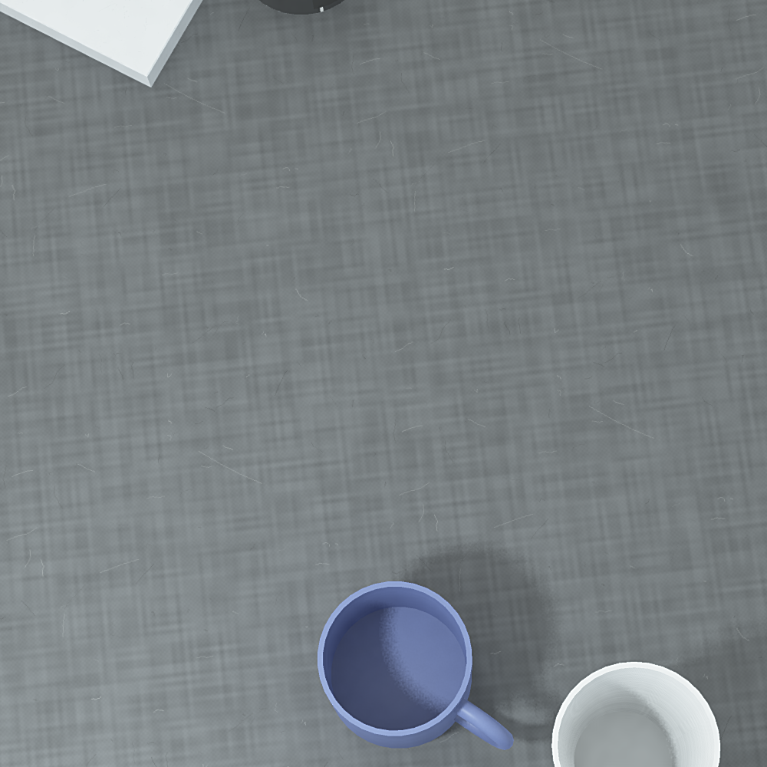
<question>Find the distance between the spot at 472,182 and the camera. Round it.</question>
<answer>about 1.5 meters</answer>
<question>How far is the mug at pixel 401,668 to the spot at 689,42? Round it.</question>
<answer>about 0.4 meters</answer>
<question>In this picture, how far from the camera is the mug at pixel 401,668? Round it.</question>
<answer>about 1.4 meters</answer>
